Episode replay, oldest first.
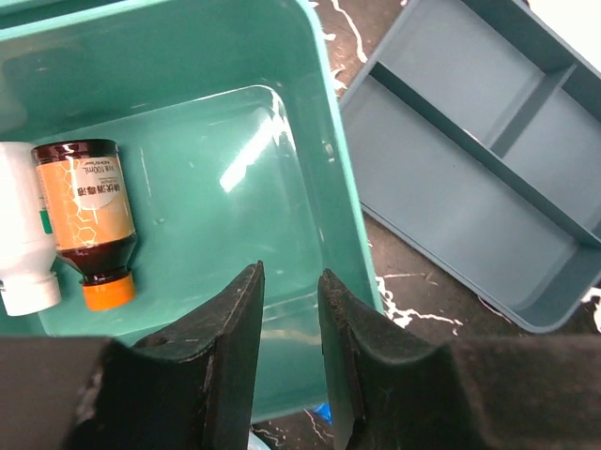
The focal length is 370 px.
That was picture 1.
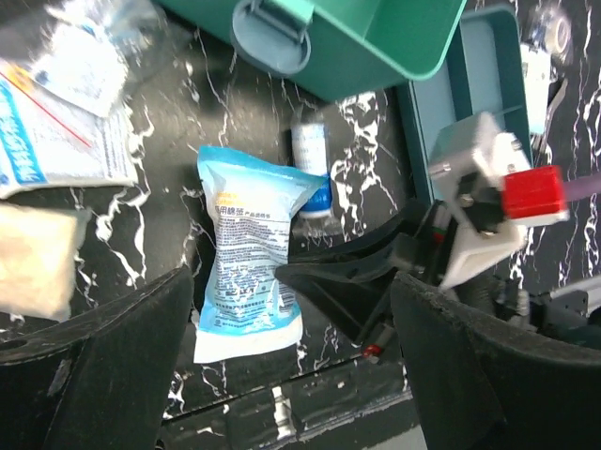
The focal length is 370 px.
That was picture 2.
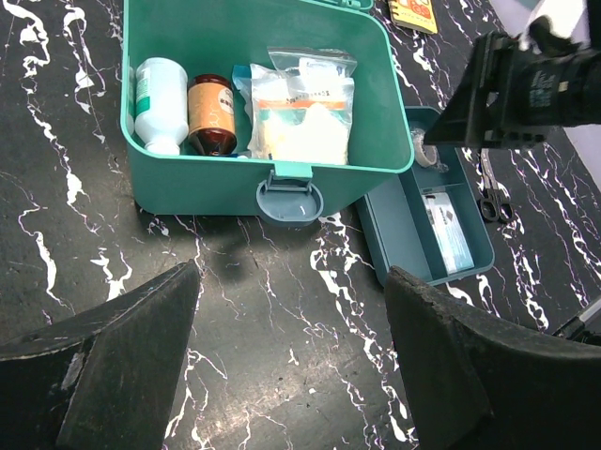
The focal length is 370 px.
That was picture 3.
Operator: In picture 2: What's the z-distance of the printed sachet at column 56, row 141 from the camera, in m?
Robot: approx. 0.253 m
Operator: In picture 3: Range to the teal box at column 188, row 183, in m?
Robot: approx. 0.263 m
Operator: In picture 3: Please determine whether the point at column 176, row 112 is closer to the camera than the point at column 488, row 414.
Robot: no
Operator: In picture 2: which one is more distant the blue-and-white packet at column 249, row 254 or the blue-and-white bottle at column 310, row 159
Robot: the blue-and-white bottle
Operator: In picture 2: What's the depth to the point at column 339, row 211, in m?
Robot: approx. 0.372 m
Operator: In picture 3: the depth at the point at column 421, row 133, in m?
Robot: approx. 0.479 m
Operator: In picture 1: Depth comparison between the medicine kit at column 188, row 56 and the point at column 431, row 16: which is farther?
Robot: the point at column 431, row 16
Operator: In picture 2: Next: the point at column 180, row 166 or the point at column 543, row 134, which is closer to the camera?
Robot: the point at column 180, row 166
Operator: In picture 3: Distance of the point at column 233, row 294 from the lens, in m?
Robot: approx. 0.334 m
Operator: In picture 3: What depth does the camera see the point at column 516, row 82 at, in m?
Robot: approx. 0.324 m
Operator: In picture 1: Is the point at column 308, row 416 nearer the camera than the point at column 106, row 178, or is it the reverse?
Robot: the point at column 106, row 178
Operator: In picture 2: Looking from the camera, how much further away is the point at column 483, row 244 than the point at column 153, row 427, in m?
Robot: approx. 0.053 m
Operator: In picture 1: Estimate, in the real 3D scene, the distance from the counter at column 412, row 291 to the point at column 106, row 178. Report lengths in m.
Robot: approx. 0.217 m
